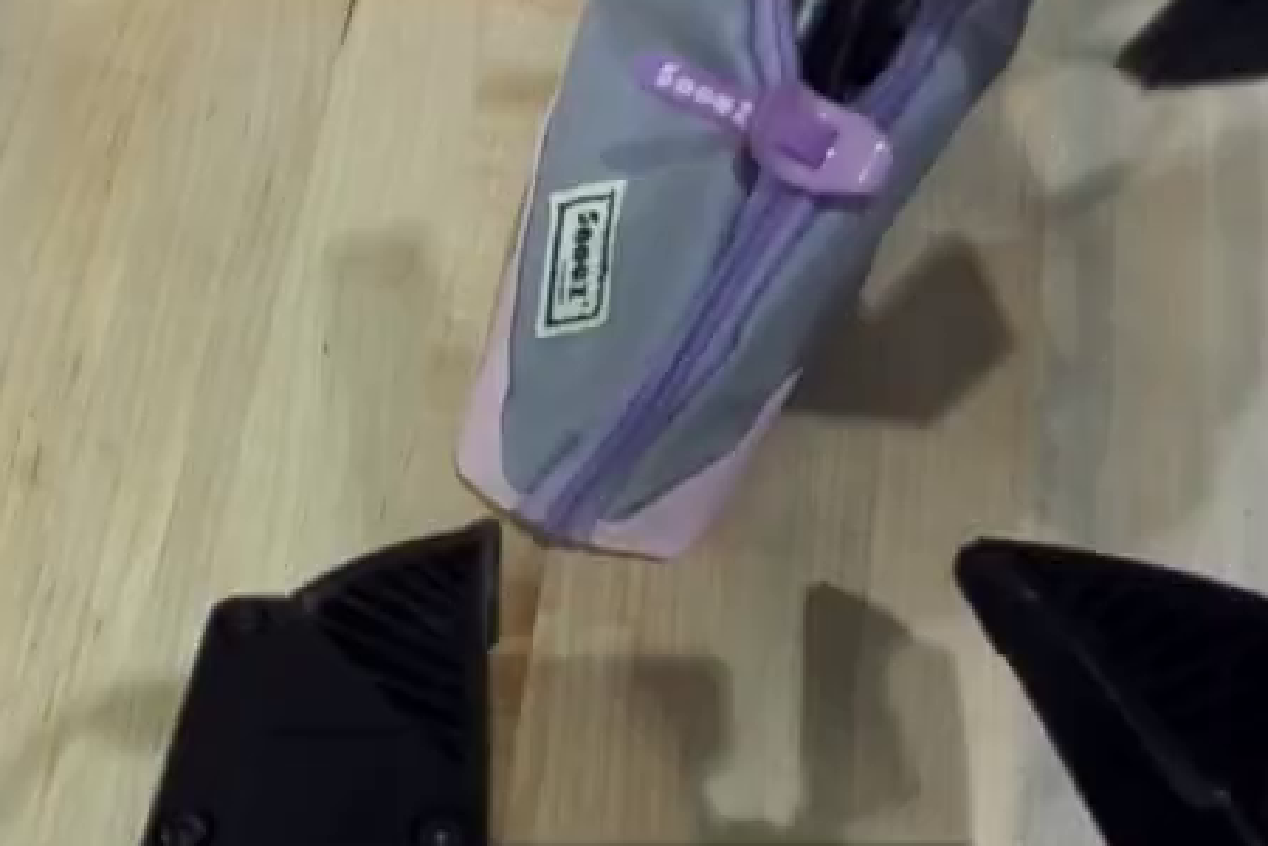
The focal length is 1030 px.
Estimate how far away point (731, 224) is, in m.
0.22
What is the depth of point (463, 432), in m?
0.30
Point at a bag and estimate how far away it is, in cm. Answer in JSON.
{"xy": [694, 260], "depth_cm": 22.3}
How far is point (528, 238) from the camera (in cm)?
26.8
